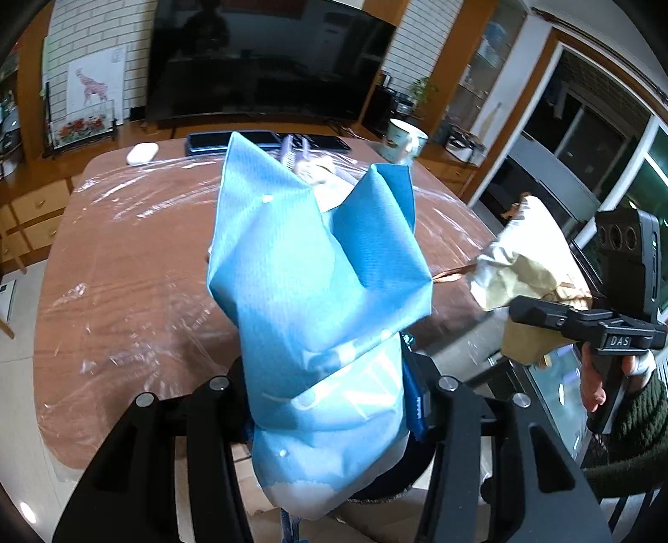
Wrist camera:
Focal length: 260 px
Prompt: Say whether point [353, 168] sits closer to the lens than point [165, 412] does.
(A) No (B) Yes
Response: A

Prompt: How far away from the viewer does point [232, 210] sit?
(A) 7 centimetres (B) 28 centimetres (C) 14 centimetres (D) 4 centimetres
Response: A

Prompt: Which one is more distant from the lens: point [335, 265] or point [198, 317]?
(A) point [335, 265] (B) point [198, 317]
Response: B

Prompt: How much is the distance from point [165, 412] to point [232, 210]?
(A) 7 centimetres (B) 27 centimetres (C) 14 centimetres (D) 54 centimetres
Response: A

